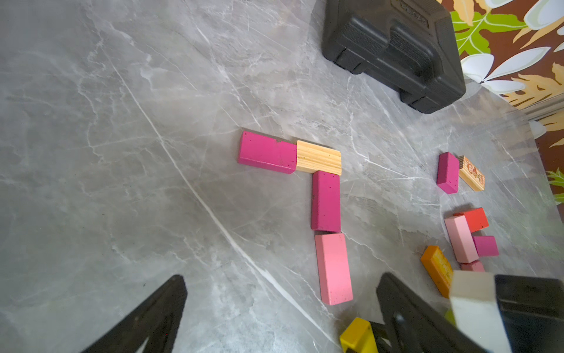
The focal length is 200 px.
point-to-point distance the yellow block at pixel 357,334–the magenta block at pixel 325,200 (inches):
4.7
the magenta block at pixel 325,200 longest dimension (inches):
2.4
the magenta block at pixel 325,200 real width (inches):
1.3
